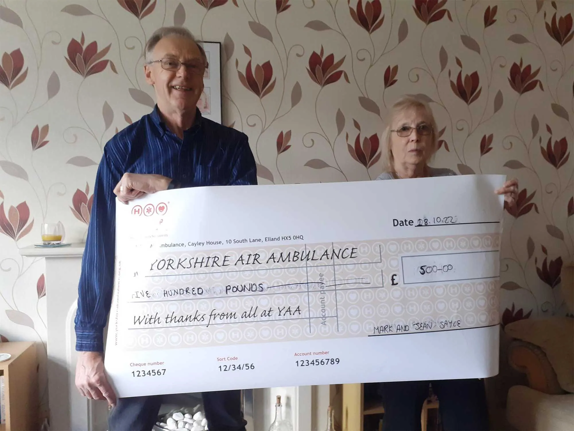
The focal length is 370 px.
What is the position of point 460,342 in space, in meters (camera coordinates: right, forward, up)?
(0.44, 0.93, -0.32)

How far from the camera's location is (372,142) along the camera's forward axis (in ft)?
5.67

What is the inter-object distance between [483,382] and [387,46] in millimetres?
1438

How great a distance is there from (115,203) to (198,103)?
775 mm

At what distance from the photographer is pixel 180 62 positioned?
97cm

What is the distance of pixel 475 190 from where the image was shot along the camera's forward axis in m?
0.93

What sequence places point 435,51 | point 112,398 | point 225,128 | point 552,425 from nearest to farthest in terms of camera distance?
point 112,398 < point 225,128 < point 552,425 < point 435,51

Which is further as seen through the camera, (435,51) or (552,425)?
(435,51)

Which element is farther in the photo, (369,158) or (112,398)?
(369,158)

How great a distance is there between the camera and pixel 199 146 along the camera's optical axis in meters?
1.02

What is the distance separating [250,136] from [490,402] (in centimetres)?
178

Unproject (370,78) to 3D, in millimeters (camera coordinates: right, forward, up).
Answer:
(387, 1709, 639)

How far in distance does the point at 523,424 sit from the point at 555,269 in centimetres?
85

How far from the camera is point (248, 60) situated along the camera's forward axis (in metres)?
1.62

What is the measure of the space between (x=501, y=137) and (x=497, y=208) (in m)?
1.11

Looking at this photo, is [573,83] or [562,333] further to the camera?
[573,83]

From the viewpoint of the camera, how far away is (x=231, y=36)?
1.60 m

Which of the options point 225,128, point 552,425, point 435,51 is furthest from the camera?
point 435,51

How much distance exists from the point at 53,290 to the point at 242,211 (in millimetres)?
1001

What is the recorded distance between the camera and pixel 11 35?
58.3 inches

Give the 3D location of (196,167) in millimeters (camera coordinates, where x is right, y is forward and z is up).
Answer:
(-249, 1005, 131)

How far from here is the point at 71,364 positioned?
1.46 metres

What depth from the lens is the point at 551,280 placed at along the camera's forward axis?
193cm
